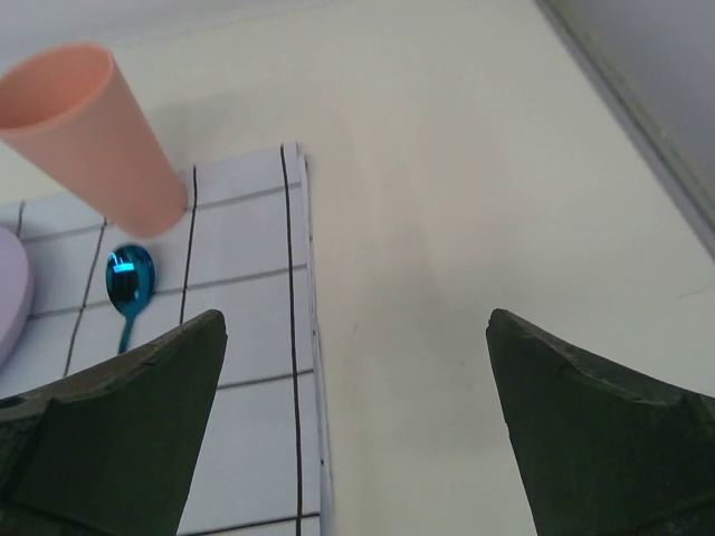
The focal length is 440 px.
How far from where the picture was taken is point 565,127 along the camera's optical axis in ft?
1.207

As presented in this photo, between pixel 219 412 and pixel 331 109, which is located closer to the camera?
pixel 219 412

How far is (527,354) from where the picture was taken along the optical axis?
0.376 feet

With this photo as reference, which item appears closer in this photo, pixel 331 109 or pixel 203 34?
pixel 331 109

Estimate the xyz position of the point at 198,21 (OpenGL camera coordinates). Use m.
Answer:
(-0.211, 0.320, -0.561)

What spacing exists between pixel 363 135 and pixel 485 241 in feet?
0.515

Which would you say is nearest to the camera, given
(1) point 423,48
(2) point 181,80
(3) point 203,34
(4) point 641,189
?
(4) point 641,189

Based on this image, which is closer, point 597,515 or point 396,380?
point 597,515

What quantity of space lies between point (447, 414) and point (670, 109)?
0.332m

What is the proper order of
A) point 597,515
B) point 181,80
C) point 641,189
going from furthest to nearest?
1. point 181,80
2. point 641,189
3. point 597,515

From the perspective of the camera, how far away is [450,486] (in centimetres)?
23.5

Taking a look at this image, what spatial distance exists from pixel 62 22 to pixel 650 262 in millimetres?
704

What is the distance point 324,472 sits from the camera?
0.808 ft

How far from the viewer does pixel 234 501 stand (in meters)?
0.245

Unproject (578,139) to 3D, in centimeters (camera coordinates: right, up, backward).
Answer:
(18.0, 10.7, -35.9)

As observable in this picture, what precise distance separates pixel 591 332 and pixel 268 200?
0.261 meters

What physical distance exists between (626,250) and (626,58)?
0.789ft

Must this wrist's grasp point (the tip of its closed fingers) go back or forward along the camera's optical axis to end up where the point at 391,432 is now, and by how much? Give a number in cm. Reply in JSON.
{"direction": "forward", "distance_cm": 10.5}

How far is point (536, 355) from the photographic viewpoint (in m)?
0.109

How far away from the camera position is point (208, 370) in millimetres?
131

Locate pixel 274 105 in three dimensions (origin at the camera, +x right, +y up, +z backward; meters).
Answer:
(-0.088, 0.166, -0.443)

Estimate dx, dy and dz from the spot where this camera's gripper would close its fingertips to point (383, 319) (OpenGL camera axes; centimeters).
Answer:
(1.7, -1.8, -14.5)

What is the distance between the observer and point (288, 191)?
0.370 m

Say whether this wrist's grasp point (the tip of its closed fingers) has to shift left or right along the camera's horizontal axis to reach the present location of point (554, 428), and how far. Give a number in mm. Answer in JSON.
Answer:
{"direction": "right", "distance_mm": 46}

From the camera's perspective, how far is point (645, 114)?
0.378 metres

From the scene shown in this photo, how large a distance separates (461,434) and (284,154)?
0.275 m

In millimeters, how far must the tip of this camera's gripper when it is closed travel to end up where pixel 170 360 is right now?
63
